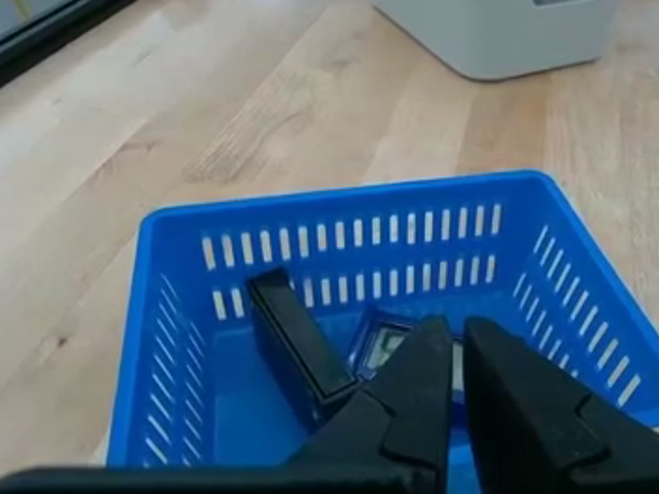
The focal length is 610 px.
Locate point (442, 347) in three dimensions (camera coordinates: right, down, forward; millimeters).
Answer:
(17, 15, 90)

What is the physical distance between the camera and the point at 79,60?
1.460 ft

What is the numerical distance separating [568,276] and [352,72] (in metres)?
0.260

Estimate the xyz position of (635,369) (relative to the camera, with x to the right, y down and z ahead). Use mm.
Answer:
(94, 38, 178)

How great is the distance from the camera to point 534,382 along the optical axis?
0.076m

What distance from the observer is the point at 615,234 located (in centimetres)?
29.0

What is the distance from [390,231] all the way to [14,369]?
15.6cm

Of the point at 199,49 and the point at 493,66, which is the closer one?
the point at 493,66

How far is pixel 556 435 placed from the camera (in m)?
0.063

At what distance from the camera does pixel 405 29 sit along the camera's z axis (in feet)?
1.508

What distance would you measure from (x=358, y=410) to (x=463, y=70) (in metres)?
0.372

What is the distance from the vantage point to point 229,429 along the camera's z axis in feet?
0.736

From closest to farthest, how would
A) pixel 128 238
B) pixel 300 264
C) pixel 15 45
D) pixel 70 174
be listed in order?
pixel 300 264
pixel 128 238
pixel 70 174
pixel 15 45

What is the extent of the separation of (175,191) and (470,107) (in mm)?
192

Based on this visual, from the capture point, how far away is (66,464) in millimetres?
219

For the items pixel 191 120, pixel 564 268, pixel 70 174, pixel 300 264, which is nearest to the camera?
pixel 564 268

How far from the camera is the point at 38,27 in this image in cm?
45.3

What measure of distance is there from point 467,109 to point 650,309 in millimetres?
182

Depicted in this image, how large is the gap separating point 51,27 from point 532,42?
1.136ft

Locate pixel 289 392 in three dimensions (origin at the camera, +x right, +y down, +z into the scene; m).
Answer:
(-0.014, 0.052, 0.223)

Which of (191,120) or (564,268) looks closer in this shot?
(564,268)

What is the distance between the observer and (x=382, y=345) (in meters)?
0.232

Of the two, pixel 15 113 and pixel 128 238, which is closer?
pixel 128 238
